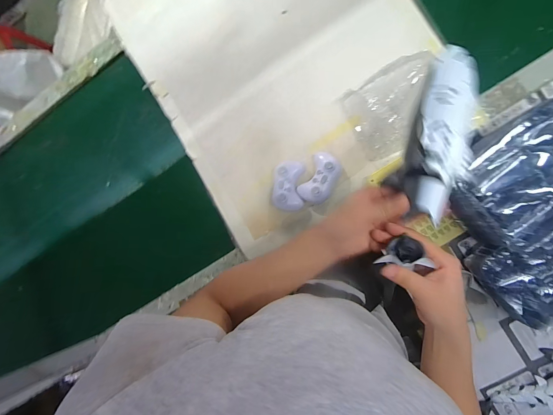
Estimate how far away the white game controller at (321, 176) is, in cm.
64.5
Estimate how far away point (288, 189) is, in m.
0.628
